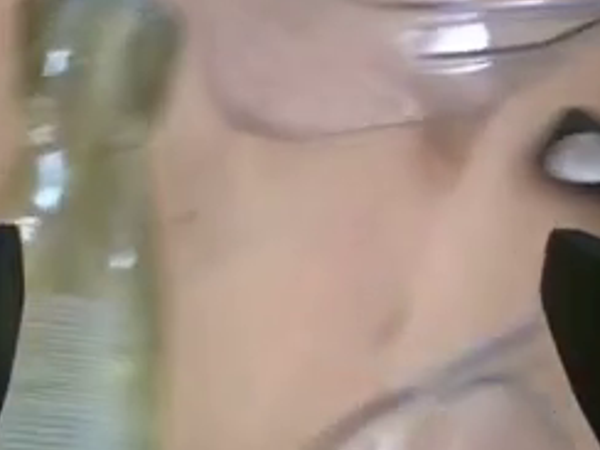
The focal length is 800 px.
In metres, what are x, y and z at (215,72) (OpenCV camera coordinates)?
(-0.037, -0.065, 0.337)

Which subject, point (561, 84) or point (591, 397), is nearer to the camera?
point (591, 397)

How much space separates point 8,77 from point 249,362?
0.475 feet

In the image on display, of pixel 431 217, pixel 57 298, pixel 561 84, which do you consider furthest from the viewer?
pixel 561 84

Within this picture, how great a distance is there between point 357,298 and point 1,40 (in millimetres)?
176

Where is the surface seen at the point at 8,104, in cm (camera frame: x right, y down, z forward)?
(-11.4, -4.7, 29.9)

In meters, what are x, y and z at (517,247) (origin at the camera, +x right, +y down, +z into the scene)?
(0.090, 0.008, 0.355)

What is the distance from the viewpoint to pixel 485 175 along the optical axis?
1.197 feet

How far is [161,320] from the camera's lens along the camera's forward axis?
289 millimetres

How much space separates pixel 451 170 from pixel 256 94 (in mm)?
91

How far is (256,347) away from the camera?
29.8 centimetres

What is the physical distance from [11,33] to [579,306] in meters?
0.271

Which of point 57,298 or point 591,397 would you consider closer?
point 591,397

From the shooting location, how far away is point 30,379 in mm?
266

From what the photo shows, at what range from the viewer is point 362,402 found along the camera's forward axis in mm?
305

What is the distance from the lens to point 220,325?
0.296 metres

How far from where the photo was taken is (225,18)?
0.350m

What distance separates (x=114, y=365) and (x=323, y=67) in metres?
0.162

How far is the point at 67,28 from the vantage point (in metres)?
0.268

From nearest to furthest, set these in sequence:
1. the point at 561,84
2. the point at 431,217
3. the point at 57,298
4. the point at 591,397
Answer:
1. the point at 591,397
2. the point at 57,298
3. the point at 431,217
4. the point at 561,84

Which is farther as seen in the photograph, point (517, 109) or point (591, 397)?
point (517, 109)

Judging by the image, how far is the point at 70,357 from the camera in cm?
27.3

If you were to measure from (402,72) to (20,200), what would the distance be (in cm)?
18.3
